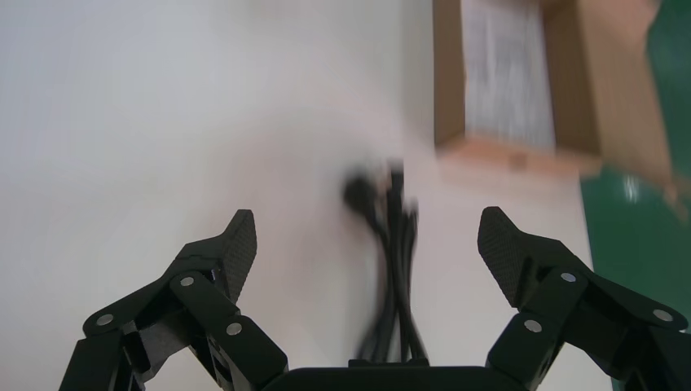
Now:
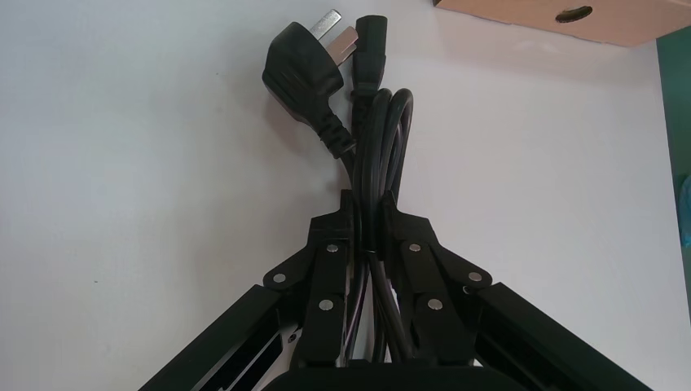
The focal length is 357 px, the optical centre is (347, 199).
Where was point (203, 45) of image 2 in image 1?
[300, 168]
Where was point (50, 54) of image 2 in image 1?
[231, 173]
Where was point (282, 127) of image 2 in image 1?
[338, 213]
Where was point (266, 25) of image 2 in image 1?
[333, 157]
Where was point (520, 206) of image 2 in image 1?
[480, 267]
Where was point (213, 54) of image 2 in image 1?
[305, 173]
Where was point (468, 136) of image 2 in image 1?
[446, 221]
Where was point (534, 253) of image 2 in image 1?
[490, 299]
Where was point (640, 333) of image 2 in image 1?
[571, 364]
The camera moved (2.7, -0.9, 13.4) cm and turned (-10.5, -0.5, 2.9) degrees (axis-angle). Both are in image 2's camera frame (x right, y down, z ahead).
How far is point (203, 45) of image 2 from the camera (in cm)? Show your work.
Match in image 1: (300, 168)
Lens distortion: small
Without the rotation = (300, 168) rotated by (10.5, 0.5, -2.9) degrees = (298, 103)
Parallax in x = 298 - 203 = 95 px
Pixels from centre = 298 - 347 = -49 px
Depth = (focal length · move right - pixels from centre · move ahead) / parallax = (357 · 2.7 - (-49) · 13.4) / 95 = (963.9 - (-656.6)) / 95 = 1620.5 / 95 = 17.1 cm
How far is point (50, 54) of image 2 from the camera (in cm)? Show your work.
Match in image 1: (231, 173)
Lens distortion: small
Without the rotation = (231, 173) rotated by (10.5, 0.5, -2.9) degrees = (228, 112)
Parallax in x = 228 - 50 = 178 px
Pixels from centre = 228 - 347 = -119 px
Depth = (focal length · move right - pixels from centre · move ahead) / parallax = (357 · 2.7 - (-119) · 13.4) / 178 = (963.9 - (-1594.6)) / 178 = 2558.5 / 178 = 14.4 cm
